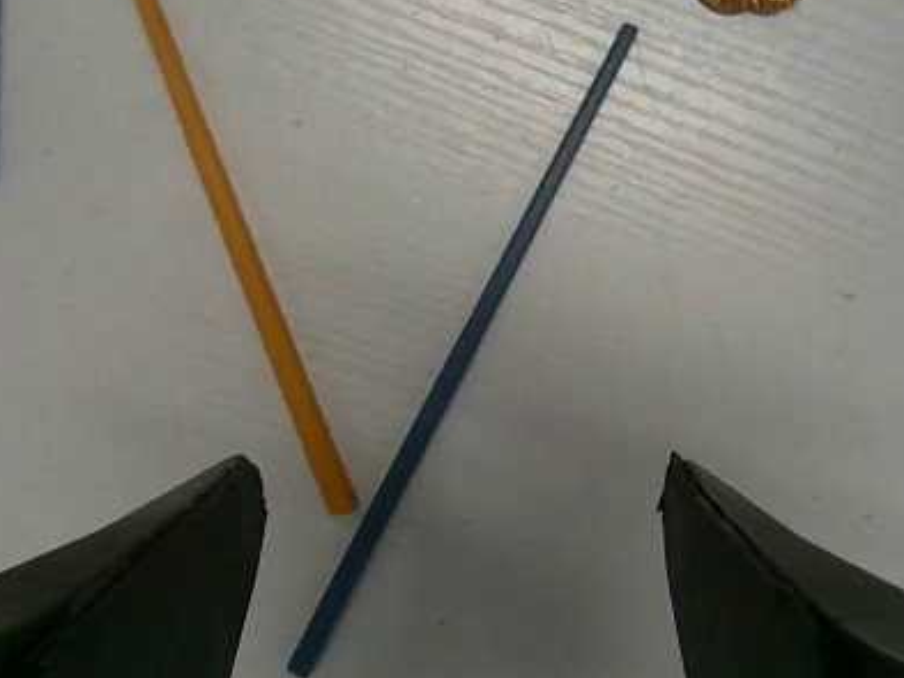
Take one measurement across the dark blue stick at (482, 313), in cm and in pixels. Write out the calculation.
Real size ≈ 18.8 cm
Edge pixels: (296, 675), (630, 27)
Size in the image = sqrt((630 - 296)^2 + (675 - 27)^2) = 729 px
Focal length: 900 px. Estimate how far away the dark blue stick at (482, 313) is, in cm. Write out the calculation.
Distance from the camera = focal length * real size / size in the image = 900 * 18.8 / 729 = 23.2 cm
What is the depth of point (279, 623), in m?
0.246
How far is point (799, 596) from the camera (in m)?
0.089
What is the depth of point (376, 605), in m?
0.244
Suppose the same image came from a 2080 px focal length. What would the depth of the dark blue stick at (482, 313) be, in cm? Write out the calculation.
Distance from the camera = focal length * real size / size in the image = 2080 * 18.8 / 729 = 53.6 cm
